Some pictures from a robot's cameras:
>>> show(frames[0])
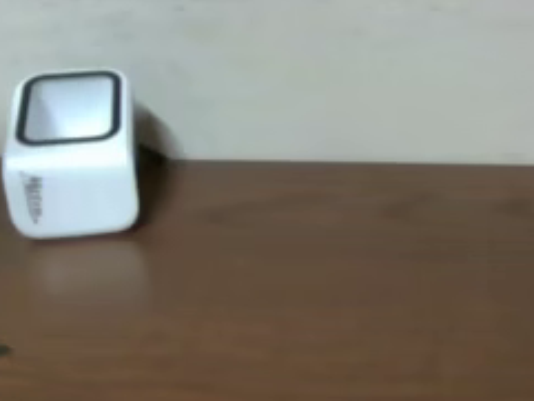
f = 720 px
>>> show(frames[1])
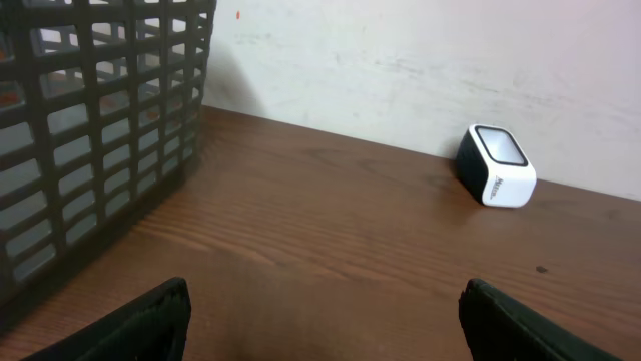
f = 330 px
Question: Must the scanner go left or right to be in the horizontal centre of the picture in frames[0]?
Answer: right

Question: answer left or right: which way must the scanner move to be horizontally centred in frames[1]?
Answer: left

